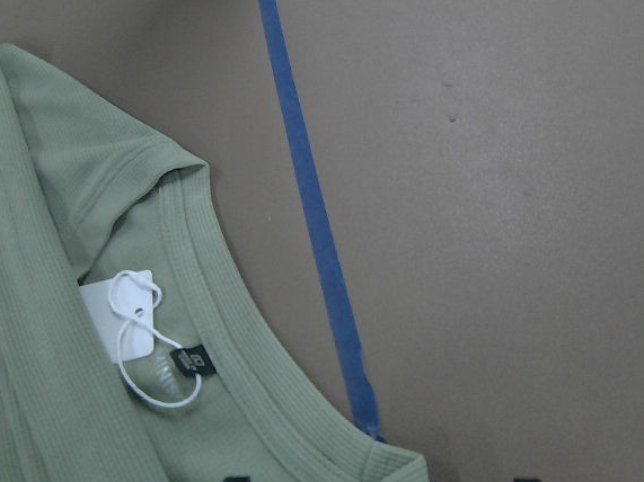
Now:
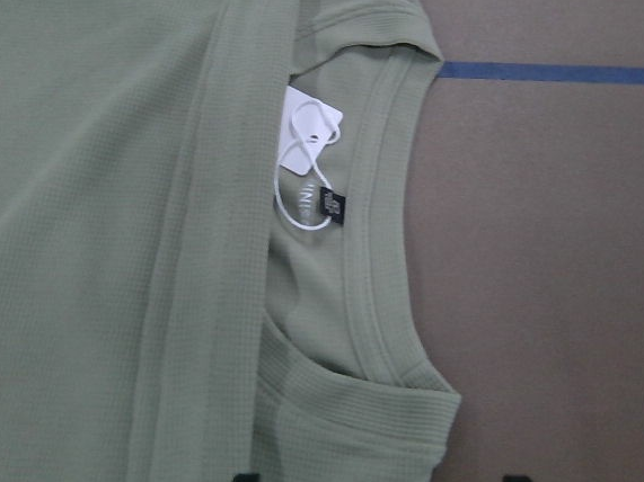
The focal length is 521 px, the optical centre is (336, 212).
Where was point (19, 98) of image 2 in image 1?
out of view
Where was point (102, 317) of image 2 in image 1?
out of view
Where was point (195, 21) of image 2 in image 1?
out of view
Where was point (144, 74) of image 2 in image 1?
out of view
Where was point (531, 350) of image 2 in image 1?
out of view
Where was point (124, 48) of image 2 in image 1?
out of view
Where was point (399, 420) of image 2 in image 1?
out of view
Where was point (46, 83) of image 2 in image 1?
out of view
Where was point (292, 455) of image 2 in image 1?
out of view
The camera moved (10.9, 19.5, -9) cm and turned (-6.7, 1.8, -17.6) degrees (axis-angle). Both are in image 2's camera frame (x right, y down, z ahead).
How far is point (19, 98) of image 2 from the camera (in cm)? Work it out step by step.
In image 1: out of view, so can't triangulate
Depth ~ 25.1 cm
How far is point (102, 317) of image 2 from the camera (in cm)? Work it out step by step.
In image 1: out of view, so can't triangulate
Depth ~ 21.4 cm
